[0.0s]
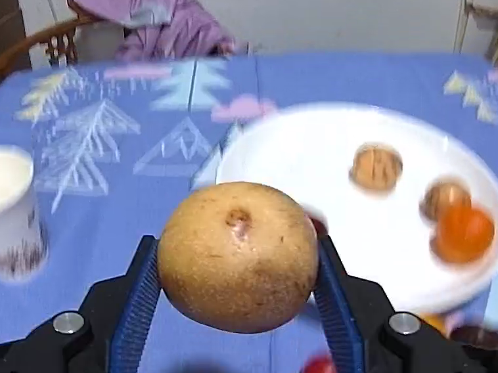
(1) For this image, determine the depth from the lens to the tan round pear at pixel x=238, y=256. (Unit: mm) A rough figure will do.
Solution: 94
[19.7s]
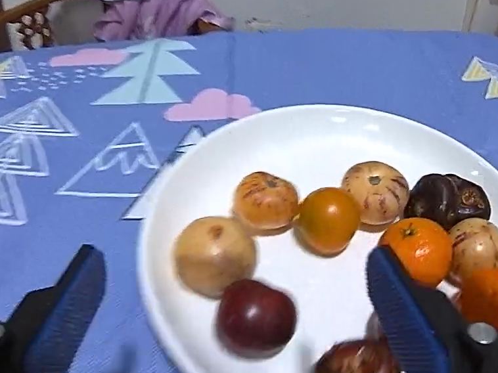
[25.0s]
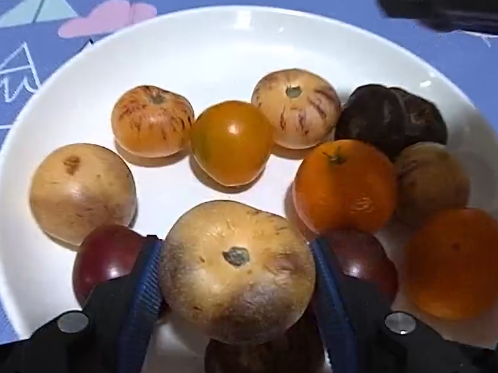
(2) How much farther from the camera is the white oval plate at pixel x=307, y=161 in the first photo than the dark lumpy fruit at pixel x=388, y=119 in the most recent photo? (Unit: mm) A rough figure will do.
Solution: 205
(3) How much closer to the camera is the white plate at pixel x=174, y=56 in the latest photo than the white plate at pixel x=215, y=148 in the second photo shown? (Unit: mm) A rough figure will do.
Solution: 41
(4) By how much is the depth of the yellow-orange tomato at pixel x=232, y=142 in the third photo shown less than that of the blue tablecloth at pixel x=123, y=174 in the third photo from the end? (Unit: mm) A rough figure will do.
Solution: 205
